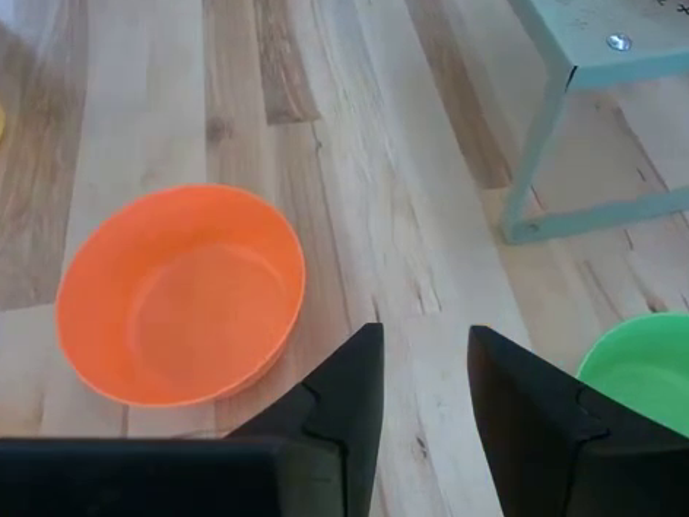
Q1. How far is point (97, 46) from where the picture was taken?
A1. 39.7cm

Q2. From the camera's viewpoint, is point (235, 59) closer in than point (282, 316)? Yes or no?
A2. No

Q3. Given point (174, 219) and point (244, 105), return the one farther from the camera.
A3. Point (244, 105)

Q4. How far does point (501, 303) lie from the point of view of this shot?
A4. 26.6cm

